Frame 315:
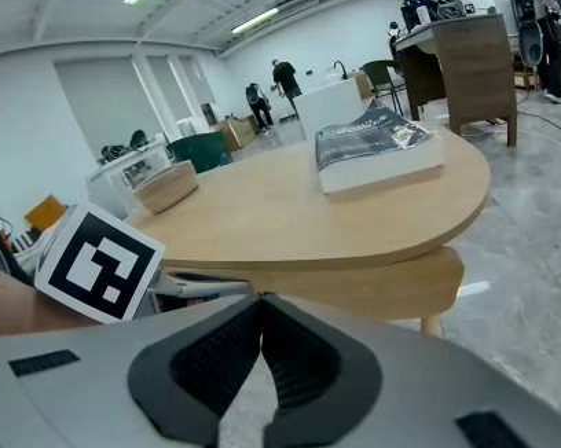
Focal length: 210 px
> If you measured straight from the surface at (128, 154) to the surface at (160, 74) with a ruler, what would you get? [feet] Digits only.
7.5
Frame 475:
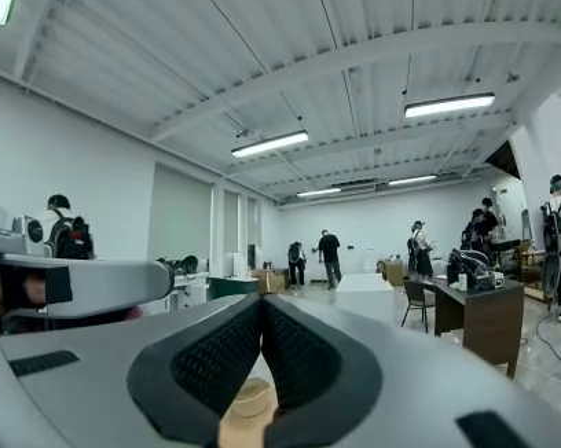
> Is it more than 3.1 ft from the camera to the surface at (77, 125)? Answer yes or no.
Yes
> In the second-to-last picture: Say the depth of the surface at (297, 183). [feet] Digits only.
1.2
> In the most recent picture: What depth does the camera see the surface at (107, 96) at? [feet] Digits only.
5.5
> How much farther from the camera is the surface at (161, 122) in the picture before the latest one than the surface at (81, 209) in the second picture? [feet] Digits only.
4.0
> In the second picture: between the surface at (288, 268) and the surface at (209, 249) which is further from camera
surface at (288, 268)
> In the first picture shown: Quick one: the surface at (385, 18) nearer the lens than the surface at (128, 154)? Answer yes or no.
No
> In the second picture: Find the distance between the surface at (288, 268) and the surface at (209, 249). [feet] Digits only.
7.5
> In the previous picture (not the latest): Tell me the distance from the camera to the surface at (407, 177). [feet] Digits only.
0.8
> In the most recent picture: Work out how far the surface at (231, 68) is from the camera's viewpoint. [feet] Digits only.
5.4
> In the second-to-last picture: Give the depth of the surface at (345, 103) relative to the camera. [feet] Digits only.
6.6
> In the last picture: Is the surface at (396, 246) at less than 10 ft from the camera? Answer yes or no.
No
